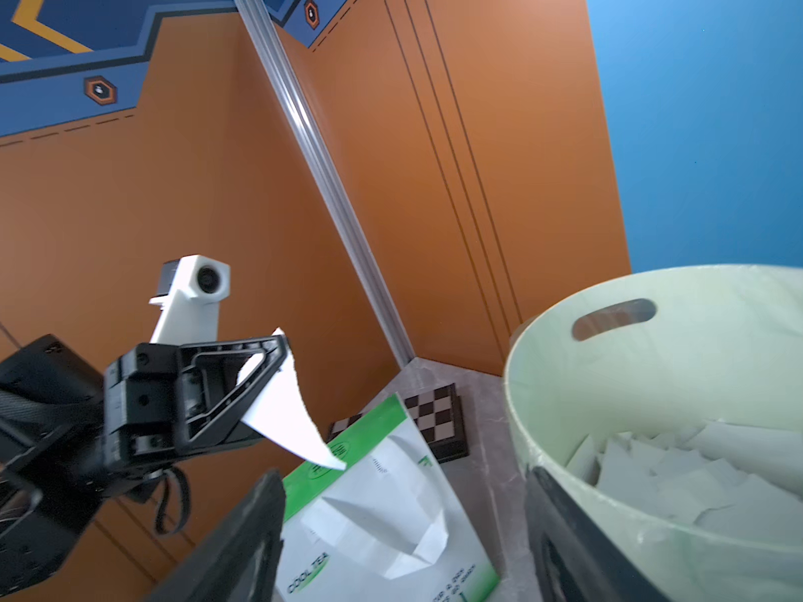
Q: How far is the bin at (759, 345) from where the fingertips are?
[A] 392 mm [B] 696 mm
A: A
